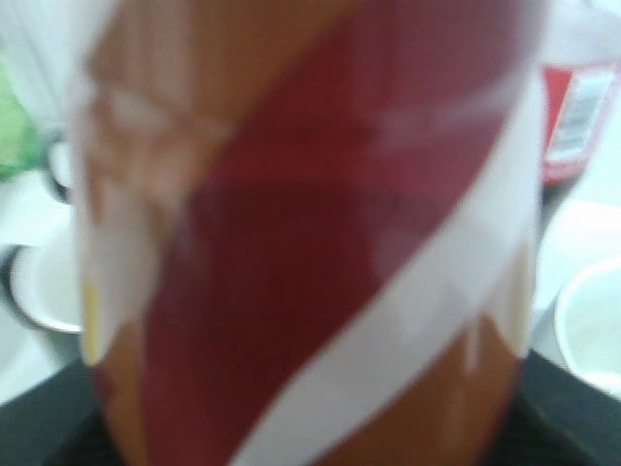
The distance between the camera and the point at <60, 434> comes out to 6 cm.
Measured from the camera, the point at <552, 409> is 7 cm away.
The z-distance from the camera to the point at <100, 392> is 7 cm.
